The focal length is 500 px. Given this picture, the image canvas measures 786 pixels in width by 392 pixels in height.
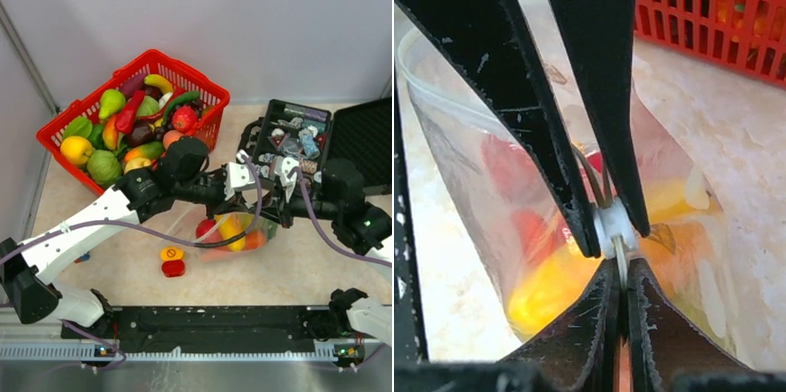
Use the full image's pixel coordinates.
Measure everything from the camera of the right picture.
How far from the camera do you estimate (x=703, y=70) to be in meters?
0.481

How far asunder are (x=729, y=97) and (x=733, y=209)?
0.116m

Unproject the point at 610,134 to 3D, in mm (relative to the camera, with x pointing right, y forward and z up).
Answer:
(5, 113, 14)

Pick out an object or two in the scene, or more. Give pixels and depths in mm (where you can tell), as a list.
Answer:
- zipper [611, 228]: 130 mm
- zip-top bag [452, 114]

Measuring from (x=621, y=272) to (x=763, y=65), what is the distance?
0.366m

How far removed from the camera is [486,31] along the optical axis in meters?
0.090

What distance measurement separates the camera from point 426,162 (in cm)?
46.7

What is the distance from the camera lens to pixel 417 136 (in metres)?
0.481

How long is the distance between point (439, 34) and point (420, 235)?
0.373m

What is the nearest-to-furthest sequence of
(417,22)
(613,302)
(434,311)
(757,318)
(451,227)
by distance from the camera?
(417,22) < (613,302) < (757,318) < (434,311) < (451,227)

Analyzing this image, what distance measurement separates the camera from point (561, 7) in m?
0.090

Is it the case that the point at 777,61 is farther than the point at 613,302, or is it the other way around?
the point at 777,61

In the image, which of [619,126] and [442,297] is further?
[442,297]

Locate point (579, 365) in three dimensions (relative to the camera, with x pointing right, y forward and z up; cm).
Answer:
(-0.1, 7.5, -2.5)

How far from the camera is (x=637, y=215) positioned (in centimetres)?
13.2

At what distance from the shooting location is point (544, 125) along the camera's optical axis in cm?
10.7

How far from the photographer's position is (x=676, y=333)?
9.0 centimetres

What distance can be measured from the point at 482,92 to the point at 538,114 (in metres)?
0.012
